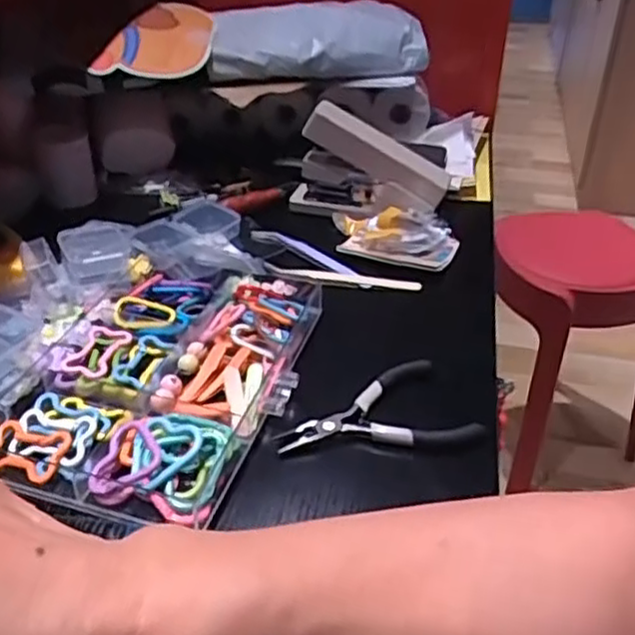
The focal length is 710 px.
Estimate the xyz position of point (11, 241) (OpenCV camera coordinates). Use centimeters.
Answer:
(-22.9, -5.7, 52.0)

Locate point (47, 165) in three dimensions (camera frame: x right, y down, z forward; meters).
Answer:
(-0.240, -0.135, 0.617)

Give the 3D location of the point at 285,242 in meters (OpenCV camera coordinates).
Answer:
(-0.027, -0.062, 0.573)

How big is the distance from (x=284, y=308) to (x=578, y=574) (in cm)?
26.7

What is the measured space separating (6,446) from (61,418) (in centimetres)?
3.2

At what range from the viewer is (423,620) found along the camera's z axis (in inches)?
10.19

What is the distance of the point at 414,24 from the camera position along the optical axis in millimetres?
660

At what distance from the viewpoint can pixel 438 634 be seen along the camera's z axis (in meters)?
0.259

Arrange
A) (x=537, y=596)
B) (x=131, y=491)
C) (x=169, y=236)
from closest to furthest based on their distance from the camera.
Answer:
(x=537, y=596) < (x=131, y=491) < (x=169, y=236)

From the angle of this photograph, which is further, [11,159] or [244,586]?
[11,159]

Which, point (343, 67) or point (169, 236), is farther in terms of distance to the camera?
point (343, 67)

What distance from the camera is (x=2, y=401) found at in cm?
41.1

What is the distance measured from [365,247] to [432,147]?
158mm

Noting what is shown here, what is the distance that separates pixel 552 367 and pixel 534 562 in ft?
3.077

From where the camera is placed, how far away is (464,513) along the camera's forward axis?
0.985 feet

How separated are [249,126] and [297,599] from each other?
1.792 feet

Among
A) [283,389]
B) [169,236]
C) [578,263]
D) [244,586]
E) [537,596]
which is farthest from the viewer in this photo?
[578,263]

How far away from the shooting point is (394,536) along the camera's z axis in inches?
11.14

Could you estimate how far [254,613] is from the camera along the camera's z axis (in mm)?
238

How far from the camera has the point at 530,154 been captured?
220.9 centimetres

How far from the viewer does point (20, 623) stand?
0.211 meters

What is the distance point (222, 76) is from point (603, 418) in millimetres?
1130

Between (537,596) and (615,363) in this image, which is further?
(615,363)
